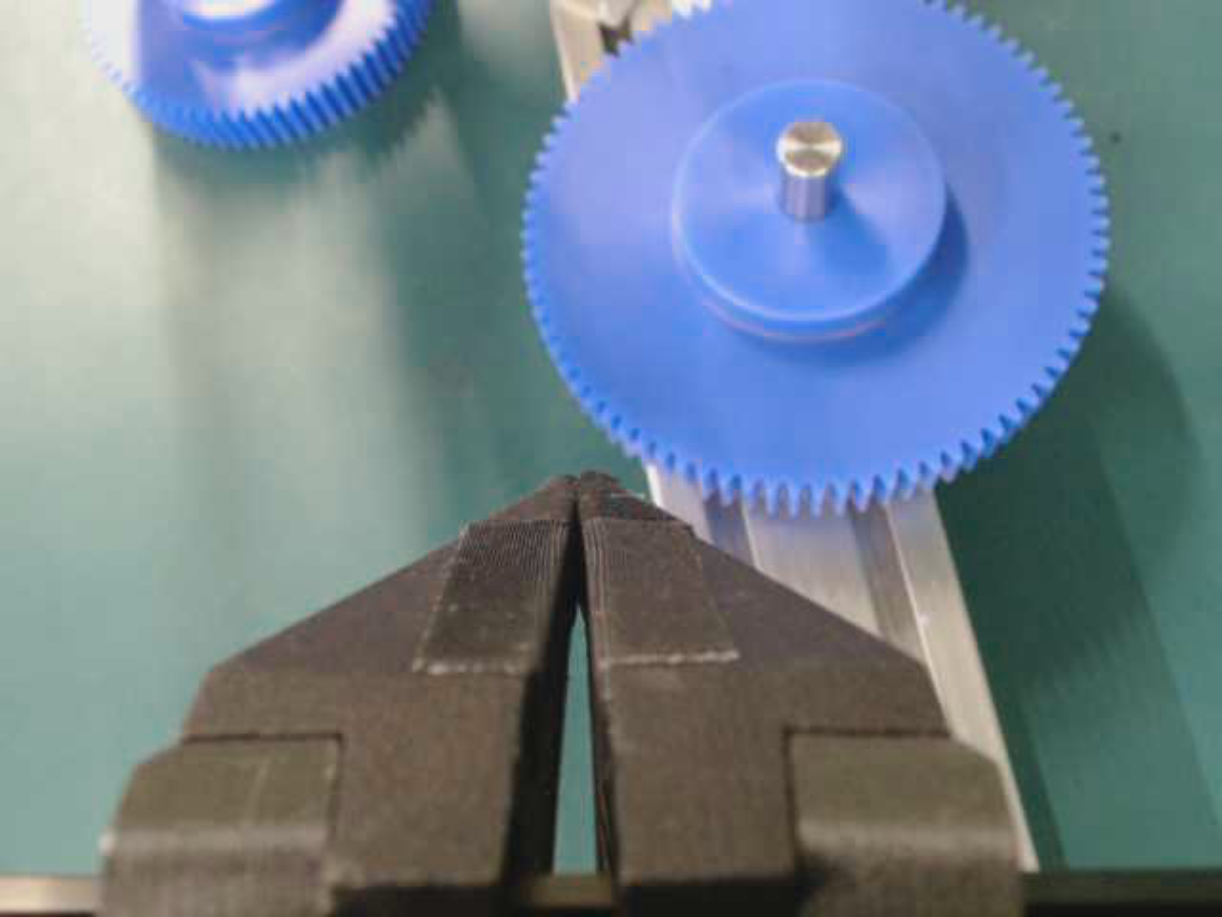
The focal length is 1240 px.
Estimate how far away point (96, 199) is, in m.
0.347
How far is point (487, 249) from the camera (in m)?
0.324
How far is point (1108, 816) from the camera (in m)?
0.262
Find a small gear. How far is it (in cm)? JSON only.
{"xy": [222, 71], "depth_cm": 33.6}
